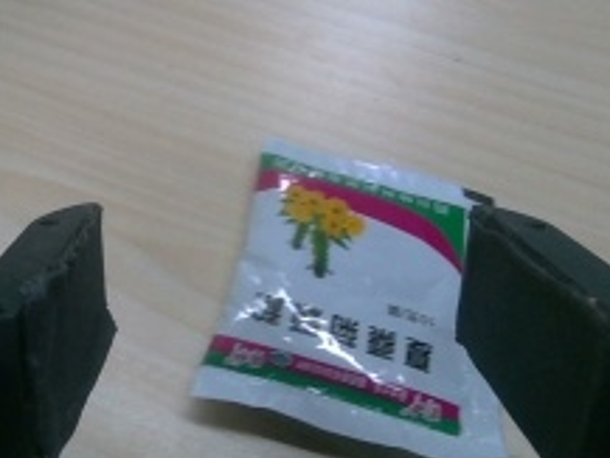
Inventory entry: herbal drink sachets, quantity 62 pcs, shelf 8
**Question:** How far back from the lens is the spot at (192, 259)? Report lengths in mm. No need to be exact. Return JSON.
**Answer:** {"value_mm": 157}

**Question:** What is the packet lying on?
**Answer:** A light wooden surface

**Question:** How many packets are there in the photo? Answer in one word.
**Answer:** One

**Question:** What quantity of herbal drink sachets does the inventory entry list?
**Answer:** The entry lists 62 pcs of herbal drink sachets.

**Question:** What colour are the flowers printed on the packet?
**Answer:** The printed flowers are yellow.

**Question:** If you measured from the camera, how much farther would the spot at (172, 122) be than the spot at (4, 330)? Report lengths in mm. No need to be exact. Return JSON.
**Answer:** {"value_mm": 120}

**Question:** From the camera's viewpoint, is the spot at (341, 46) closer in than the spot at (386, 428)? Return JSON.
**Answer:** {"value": false}

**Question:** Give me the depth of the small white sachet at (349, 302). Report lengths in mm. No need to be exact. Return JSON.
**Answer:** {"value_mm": 147}

